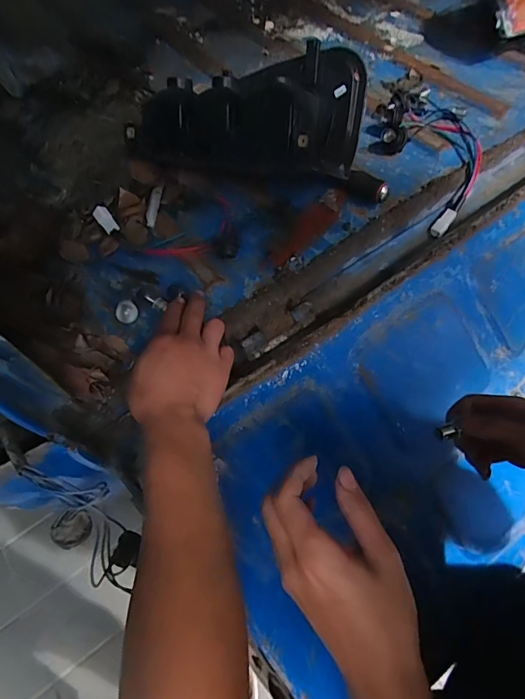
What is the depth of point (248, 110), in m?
0.544
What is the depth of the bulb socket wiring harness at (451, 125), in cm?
62.7
